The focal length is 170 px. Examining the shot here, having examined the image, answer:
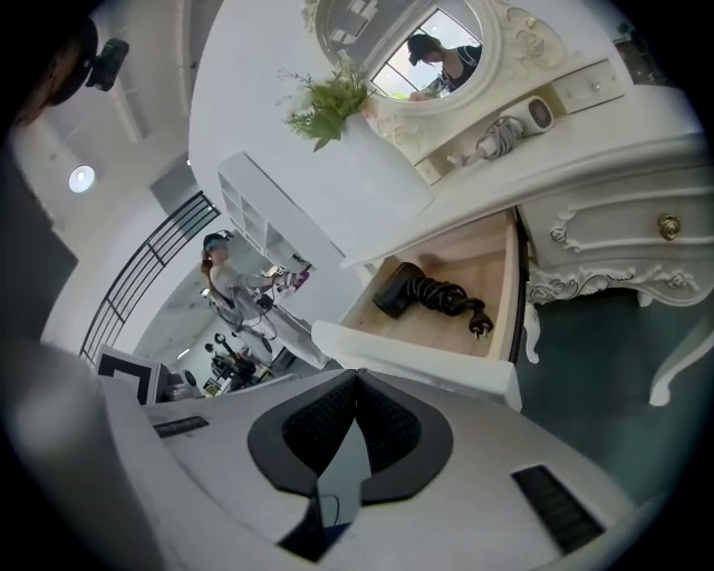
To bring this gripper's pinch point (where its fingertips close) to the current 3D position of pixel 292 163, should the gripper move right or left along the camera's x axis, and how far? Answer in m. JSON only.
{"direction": "left", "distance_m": 0.392}

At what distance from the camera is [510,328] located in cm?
11.6

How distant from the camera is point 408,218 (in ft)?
1.08

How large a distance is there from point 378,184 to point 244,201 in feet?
4.14

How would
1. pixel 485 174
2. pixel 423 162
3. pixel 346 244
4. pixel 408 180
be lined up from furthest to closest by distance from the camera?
pixel 346 244 > pixel 423 162 > pixel 408 180 > pixel 485 174

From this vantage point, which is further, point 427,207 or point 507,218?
point 427,207

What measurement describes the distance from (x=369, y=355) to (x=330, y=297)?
1072 millimetres

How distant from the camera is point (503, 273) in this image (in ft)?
0.75

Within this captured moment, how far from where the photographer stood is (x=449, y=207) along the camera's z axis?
9.04 inches

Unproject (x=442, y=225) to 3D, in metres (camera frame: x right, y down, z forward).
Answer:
(0.131, -0.092, 0.239)

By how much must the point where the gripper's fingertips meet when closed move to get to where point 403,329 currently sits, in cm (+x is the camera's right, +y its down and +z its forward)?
(9.5, 3.4, 21.1)

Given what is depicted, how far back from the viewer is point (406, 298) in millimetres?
330

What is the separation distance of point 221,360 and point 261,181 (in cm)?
296.3

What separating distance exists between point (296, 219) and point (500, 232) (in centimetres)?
123.0

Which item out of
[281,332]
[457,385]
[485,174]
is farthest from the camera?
[281,332]

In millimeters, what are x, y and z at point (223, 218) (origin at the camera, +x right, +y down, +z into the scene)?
(-2707, -1346, 2734)

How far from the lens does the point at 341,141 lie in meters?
0.27

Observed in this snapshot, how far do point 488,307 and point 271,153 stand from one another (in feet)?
4.41

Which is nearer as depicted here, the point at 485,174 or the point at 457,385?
the point at 457,385

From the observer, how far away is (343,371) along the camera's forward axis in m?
0.10

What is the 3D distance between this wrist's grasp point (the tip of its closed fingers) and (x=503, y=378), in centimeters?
9.9

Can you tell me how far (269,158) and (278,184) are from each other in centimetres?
20.5

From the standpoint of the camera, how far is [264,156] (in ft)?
3.02

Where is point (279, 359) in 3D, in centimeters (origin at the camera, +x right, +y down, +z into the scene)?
(-111.4, 105.8, 214.4)

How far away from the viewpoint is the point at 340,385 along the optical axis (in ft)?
0.28

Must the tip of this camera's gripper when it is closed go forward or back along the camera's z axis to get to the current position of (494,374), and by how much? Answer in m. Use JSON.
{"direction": "back", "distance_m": 0.026}

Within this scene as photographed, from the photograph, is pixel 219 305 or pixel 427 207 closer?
pixel 427 207
